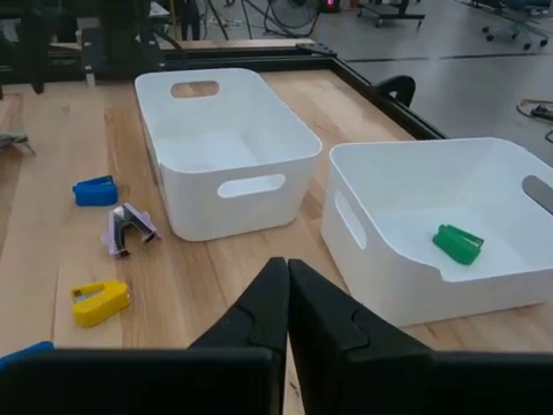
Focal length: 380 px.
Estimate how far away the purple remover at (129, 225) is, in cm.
31.0
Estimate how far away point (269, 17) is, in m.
3.585
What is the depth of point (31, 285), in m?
0.287
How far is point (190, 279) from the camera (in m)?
0.304
